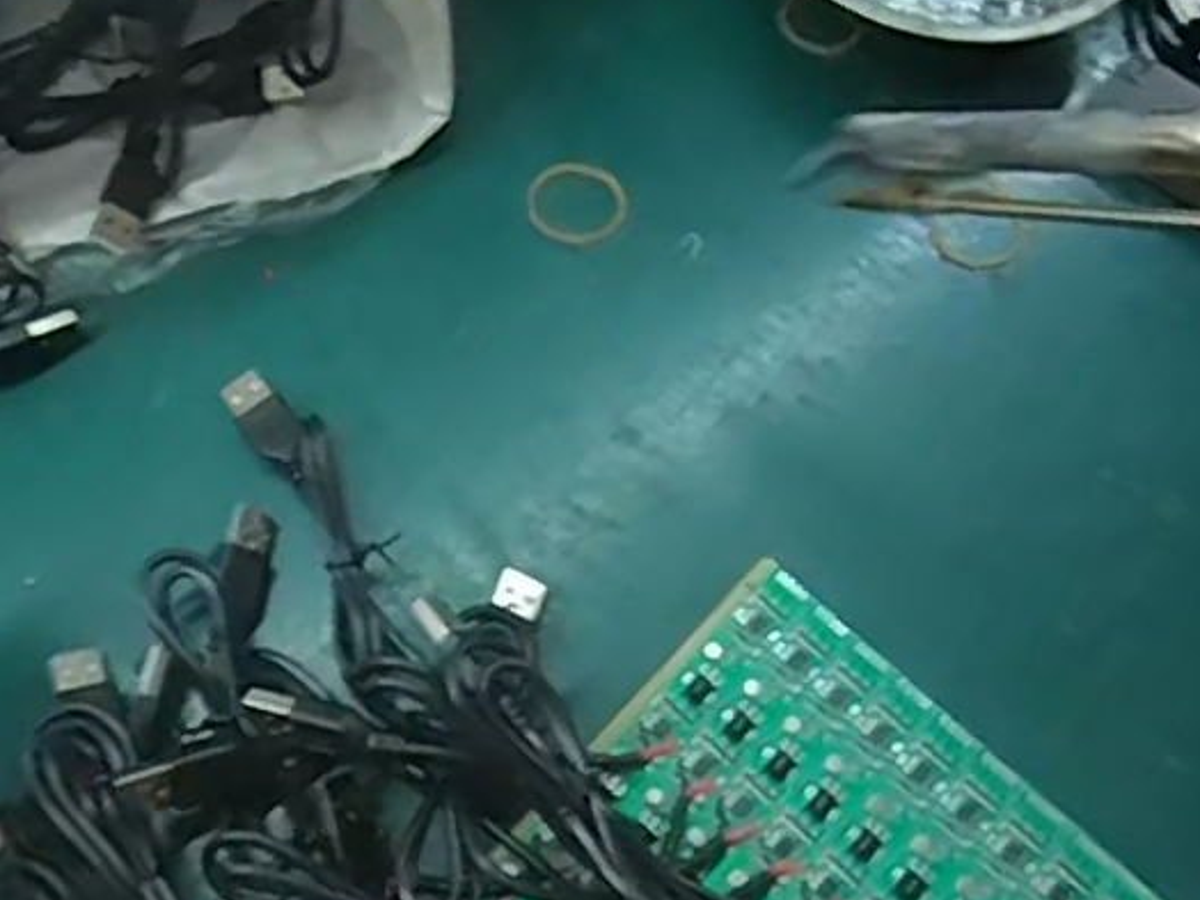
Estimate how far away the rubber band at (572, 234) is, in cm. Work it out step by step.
Endpoints: (526, 204), (630, 204)
Real size: about 3.3 cm
Size in pixels = 630 - 526 = 104 px
Focal length: about 1270 px
Distance from the camera = focal length * real size / size in pixels = 1270 * 3.3 / 104 = 40.3 cm
